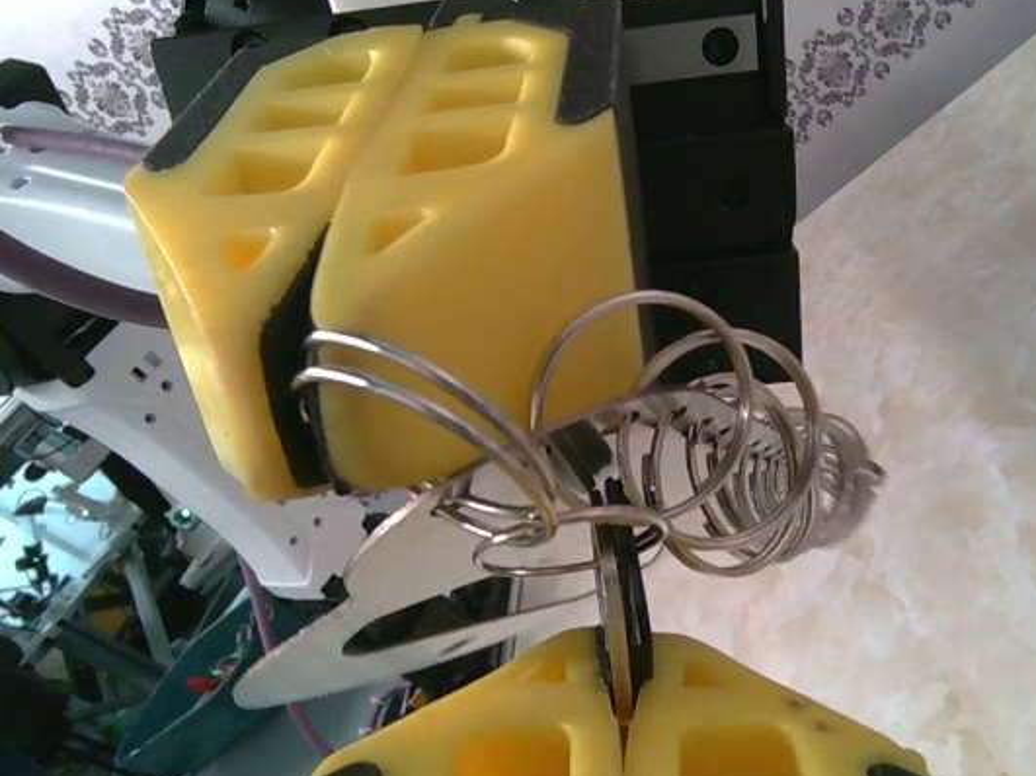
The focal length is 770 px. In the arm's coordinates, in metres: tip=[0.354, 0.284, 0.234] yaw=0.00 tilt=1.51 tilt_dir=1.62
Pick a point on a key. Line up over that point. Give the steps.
Key: at (621, 597)
Going straight down, the gripper lands at: (629, 680)
Error right in the image ≈ 0.011 m
Error up in the image ≈ -0.003 m
Image right, in the arm's axes = (cos(yaw), sin(yaw)) = (cos(0.00), sin(0.00)) = (1.000, 0.000)
Image up, in the arm's axes = (-sin(yaw), cos(yaw)) = (0.000, 1.000)
Move = error right * image right + error up * image up = 0.011 * (1.000, 0.000) + (-0.003) * (0.000, 1.000) = (0.011, -0.003) m
Goal = tip + move = (0.354, 0.284) + (0.011, -0.003) = (0.365, 0.281) m
Length of the move = sqrt(0.011^2 + (-0.003)^2) = 0.011 m
Already lined up (within 0.02 m)? 0.011 < 0.02, so yes
